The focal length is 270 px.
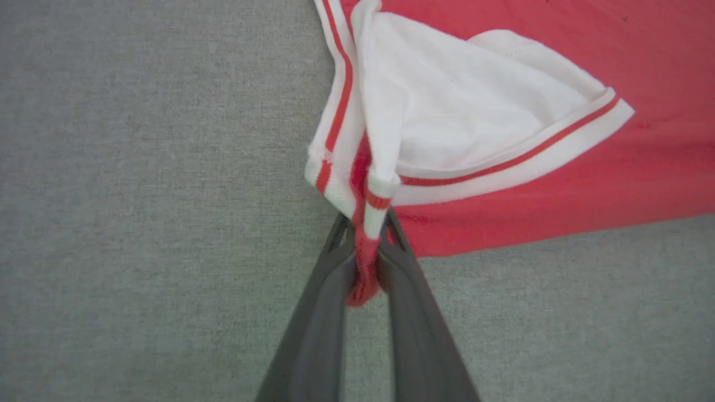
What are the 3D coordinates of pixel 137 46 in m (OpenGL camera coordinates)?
(-0.121, 0.080, -0.144)

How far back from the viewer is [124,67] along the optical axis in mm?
141

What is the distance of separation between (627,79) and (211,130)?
24.9cm

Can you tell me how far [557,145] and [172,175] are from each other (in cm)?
19.2

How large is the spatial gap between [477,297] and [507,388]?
45mm

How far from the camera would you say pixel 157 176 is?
0.128 metres

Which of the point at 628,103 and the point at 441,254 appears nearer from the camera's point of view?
the point at 441,254

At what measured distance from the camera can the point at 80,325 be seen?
112 mm

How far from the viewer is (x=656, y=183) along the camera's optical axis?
146 mm

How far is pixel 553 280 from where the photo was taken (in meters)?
0.133

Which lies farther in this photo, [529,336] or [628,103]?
[628,103]

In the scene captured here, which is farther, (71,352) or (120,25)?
(120,25)

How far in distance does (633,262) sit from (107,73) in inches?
11.81

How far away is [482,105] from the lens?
0.442 ft

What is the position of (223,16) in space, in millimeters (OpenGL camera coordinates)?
(-77, 101, -153)

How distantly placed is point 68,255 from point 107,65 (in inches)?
3.95

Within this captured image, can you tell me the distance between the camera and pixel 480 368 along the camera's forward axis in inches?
4.87

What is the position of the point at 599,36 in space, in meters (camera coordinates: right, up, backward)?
(0.161, 0.104, -0.172)

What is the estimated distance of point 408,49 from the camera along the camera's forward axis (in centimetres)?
13.4

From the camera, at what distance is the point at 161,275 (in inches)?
4.69

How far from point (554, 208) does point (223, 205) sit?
16.4cm
